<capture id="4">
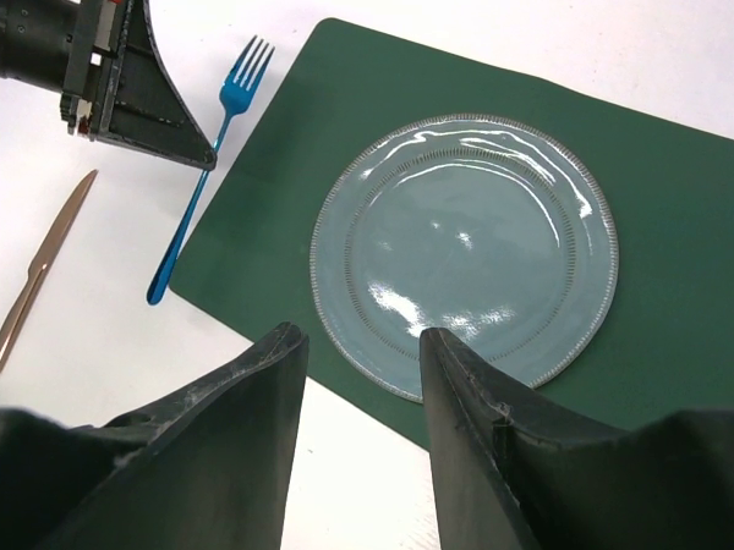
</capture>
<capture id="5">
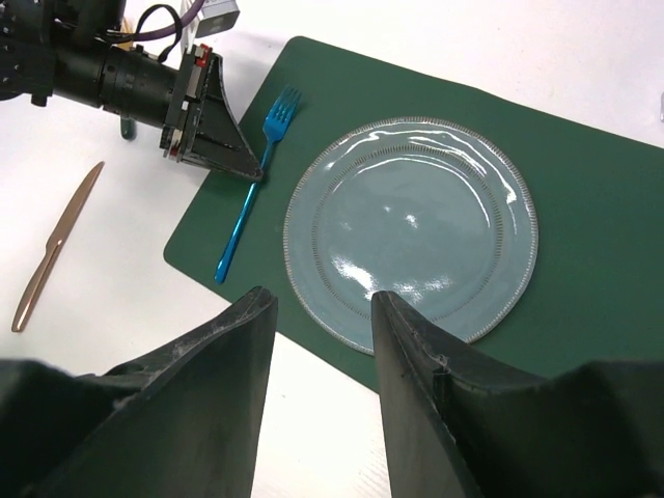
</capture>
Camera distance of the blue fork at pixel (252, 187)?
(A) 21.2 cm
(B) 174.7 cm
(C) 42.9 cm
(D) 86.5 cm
C
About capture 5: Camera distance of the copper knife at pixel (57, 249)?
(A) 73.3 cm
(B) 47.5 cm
B
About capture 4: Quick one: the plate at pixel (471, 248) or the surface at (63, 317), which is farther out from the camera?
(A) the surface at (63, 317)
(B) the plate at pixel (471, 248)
A
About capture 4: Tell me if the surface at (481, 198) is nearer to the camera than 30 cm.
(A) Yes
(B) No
B
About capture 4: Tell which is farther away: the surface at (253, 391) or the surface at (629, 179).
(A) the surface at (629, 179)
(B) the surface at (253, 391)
A
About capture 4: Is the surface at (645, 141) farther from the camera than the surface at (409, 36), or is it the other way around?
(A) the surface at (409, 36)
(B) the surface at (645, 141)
A
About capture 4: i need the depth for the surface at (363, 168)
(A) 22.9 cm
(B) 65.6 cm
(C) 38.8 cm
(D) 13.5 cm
C
